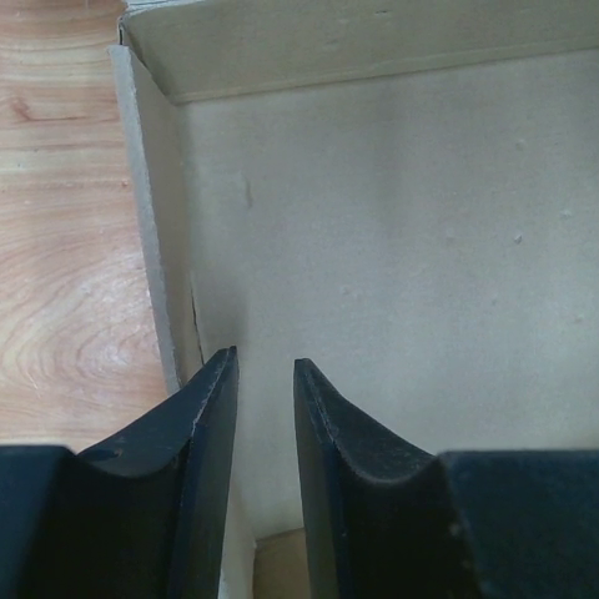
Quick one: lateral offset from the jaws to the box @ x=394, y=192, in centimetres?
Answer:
Best guess: 5.0 cm right.
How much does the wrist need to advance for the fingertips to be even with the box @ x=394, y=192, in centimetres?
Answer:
Around 7.4 cm to go.
